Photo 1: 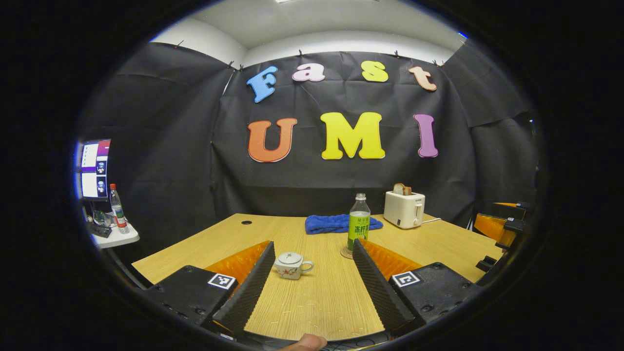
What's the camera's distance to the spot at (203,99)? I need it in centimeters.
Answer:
approx. 66.2 centimetres
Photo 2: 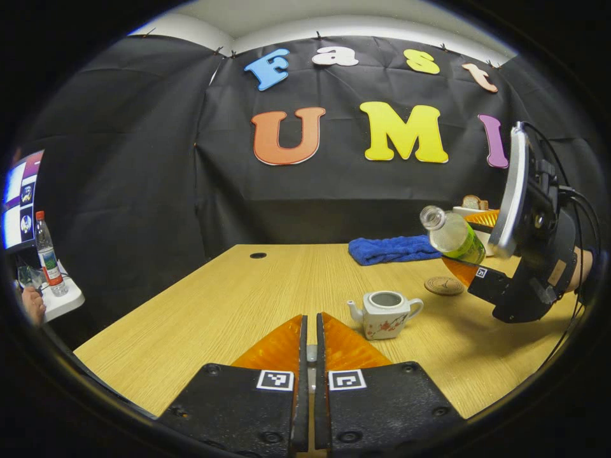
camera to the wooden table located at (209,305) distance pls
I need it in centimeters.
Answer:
approx. 29.4 centimetres
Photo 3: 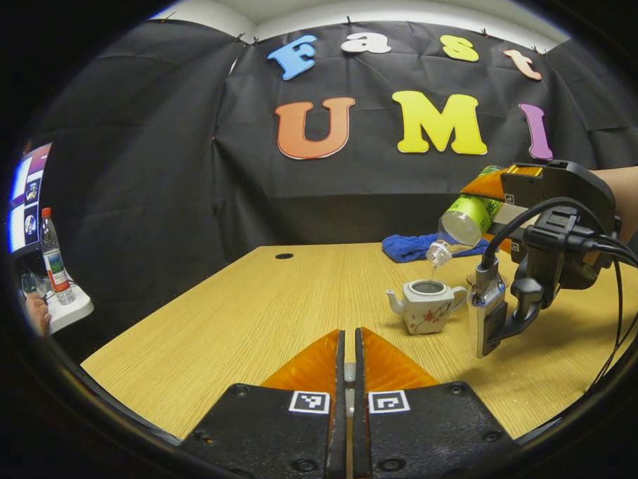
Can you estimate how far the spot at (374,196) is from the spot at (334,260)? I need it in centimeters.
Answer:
approx. 26.9 centimetres
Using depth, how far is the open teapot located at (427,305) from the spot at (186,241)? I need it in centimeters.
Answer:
approx. 69.9 centimetres
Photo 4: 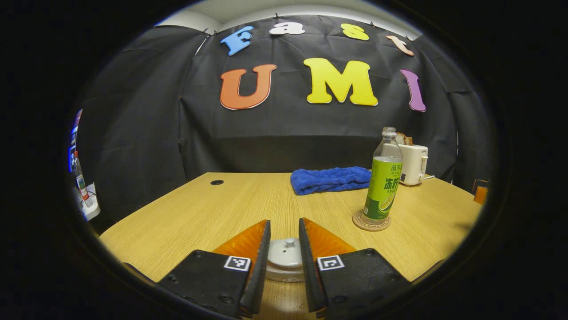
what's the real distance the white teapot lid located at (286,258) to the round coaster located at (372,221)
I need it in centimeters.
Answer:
approx. 20.5 centimetres
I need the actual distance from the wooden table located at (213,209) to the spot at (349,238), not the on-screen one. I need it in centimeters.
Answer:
approx. 30.3 centimetres
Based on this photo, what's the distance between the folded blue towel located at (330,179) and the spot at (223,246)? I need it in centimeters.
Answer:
approx. 36.4 centimetres
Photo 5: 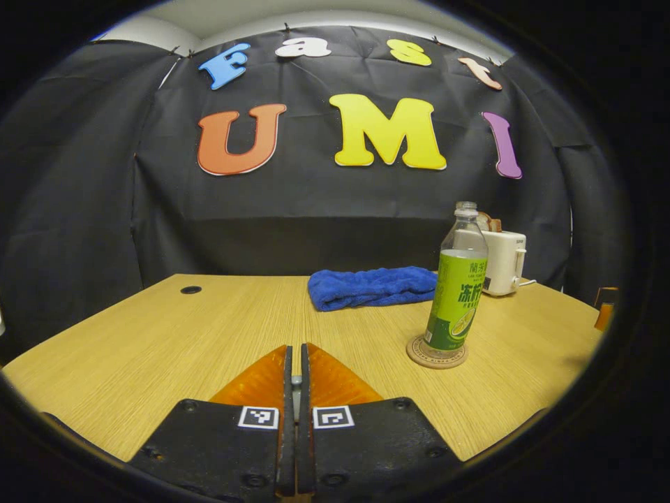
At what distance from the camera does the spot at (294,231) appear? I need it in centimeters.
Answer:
approx. 54.5 centimetres
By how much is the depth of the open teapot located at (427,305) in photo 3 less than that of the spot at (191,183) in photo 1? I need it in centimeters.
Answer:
44.9 centimetres
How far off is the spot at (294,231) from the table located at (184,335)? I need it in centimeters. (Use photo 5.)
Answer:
approx. 37.8 centimetres
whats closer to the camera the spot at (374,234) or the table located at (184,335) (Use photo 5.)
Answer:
the table located at (184,335)
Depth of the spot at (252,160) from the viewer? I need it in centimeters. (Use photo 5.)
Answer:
approx. 52.4 centimetres
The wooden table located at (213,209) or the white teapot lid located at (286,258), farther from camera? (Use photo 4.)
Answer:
the wooden table
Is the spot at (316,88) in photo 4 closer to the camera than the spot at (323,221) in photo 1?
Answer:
yes
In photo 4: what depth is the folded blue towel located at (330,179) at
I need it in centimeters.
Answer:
approx. 39.5 centimetres
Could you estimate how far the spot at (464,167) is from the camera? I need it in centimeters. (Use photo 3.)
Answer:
approx. 56.9 centimetres
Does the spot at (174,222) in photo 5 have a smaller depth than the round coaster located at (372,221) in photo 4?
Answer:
no
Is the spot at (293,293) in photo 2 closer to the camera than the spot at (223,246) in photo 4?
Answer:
no
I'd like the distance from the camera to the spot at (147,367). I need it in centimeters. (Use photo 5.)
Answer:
approx. 15.1 centimetres
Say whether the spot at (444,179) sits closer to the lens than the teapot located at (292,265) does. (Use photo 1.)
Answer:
no
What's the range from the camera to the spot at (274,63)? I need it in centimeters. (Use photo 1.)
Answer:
approx. 82.4 centimetres
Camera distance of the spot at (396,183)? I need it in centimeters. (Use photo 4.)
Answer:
approx. 17.4 centimetres
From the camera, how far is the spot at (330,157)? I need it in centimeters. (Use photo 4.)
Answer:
approx. 54.6 centimetres
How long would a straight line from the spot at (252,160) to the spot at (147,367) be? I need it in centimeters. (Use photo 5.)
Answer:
approx. 58.0 centimetres
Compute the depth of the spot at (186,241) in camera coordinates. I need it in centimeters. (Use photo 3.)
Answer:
approx. 63.4 centimetres
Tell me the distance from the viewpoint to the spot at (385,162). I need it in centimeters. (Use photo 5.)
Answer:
approx. 53.3 centimetres
